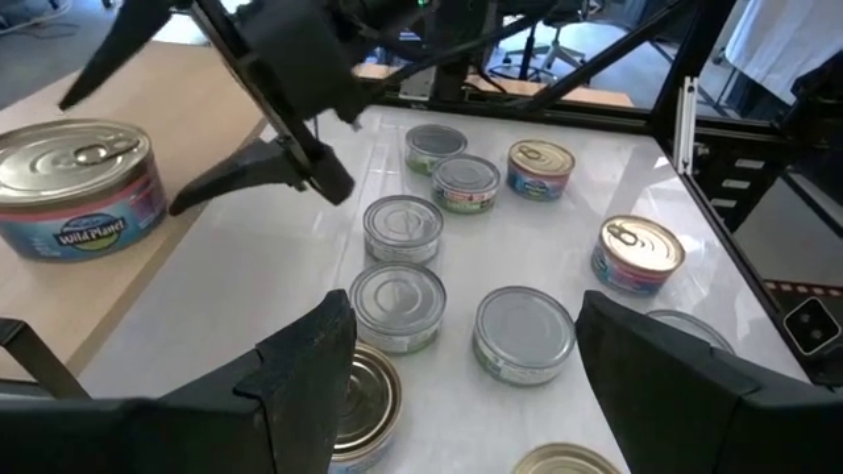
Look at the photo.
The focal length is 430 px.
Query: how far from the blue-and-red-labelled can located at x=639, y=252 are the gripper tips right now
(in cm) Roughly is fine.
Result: 38 cm.
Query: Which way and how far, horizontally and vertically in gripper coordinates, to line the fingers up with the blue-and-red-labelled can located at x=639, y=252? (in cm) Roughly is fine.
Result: Right: 20 cm; down: 10 cm.
